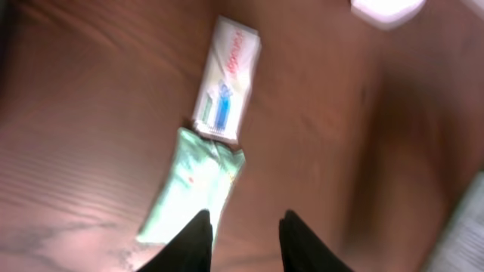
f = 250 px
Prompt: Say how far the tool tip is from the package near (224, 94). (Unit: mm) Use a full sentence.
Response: The package near (224, 94) sits 203 millimetres from the gripper's fingertips.

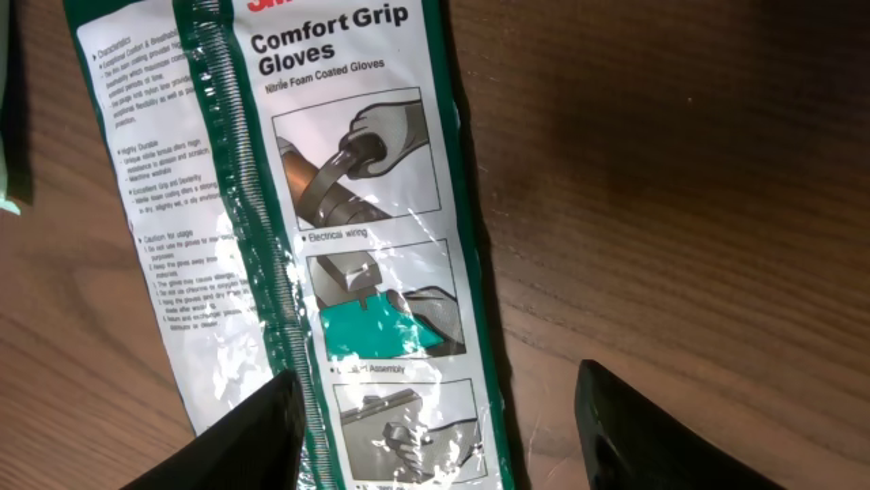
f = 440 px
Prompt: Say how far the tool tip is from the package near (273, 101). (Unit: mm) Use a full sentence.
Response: The package near (273, 101) sits 105 millimetres from the gripper's fingertips.

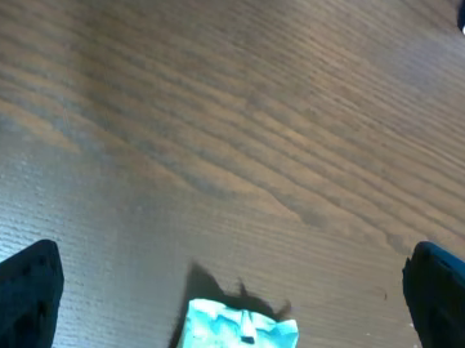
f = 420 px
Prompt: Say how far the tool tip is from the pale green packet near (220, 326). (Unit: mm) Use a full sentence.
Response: The pale green packet near (220, 326) sits 194 millimetres from the gripper's fingertips.

